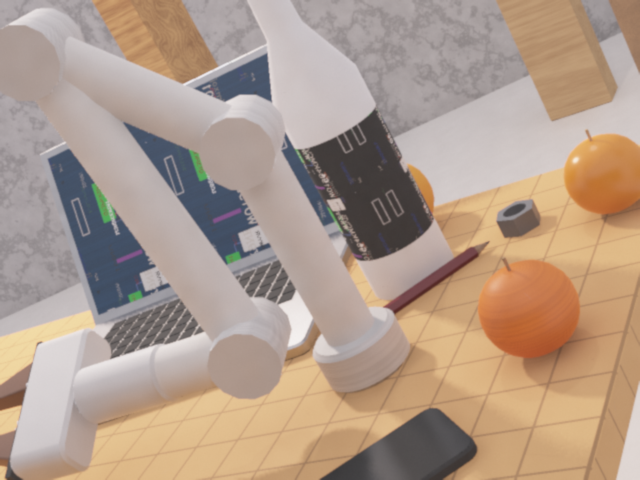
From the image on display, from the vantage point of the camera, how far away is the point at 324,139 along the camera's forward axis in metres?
0.83

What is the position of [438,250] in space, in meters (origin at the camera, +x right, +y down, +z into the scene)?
(0.099, 0.009, 0.876)

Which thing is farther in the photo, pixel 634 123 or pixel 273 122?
pixel 634 123

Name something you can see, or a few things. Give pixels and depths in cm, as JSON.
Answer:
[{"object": "nut", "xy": [518, 218], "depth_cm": 86.3}]

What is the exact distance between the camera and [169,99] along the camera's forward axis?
0.71m

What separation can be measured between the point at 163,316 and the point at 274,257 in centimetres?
13.3

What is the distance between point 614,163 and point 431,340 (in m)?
0.19

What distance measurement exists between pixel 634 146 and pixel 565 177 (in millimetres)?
56

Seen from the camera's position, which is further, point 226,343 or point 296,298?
point 296,298

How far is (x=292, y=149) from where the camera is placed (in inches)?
42.66

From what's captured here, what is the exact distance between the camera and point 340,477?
2.170ft

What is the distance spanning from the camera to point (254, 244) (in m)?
1.11

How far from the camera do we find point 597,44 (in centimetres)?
329.4

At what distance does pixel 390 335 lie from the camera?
2.495 ft

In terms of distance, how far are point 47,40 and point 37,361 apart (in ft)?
0.90

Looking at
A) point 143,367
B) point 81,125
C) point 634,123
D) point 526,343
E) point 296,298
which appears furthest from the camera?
point 634,123

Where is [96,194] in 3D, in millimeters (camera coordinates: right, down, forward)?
(-253, -51, 1183)

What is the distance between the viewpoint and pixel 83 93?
2.320 feet
